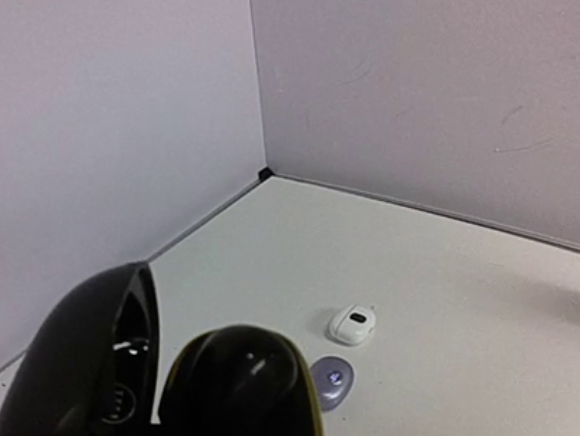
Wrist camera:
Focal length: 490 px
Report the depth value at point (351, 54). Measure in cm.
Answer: It's about 78.1 cm away.
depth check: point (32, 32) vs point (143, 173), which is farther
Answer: point (143, 173)
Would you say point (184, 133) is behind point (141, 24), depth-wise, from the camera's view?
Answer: Yes.
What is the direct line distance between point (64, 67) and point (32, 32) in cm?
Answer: Roughly 6.6 cm.
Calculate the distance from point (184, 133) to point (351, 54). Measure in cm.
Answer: 30.6 cm
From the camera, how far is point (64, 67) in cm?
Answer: It's 54.0 cm away.
